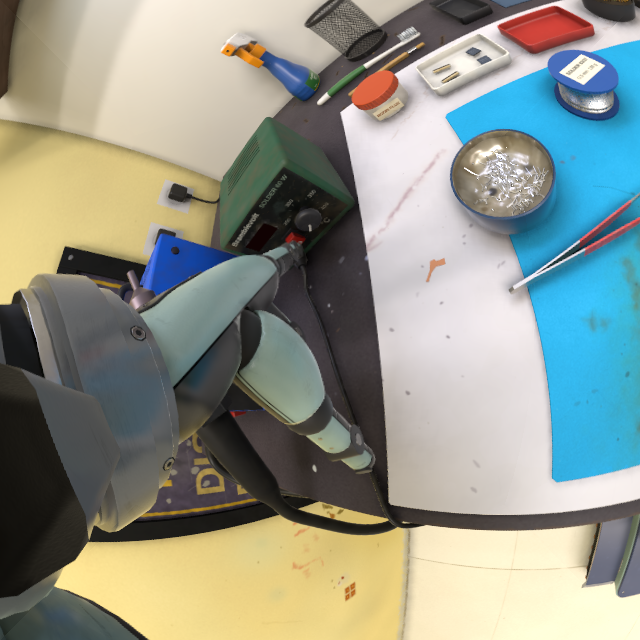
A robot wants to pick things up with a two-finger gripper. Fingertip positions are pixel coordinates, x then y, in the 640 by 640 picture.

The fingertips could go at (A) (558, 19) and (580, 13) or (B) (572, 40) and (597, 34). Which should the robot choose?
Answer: A

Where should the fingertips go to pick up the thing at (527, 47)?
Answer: [[563, 25], [593, 17]]

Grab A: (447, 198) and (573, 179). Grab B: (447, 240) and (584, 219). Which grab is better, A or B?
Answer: A

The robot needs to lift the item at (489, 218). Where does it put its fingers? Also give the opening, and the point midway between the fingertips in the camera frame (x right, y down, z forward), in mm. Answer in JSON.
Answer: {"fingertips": [[448, 209], [568, 170]], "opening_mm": 88, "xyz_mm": [115, -80, 125]}

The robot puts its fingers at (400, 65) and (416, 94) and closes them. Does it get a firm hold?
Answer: No

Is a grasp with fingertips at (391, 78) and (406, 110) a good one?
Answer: Yes

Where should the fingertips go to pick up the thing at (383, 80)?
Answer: [[360, 121], [412, 79]]

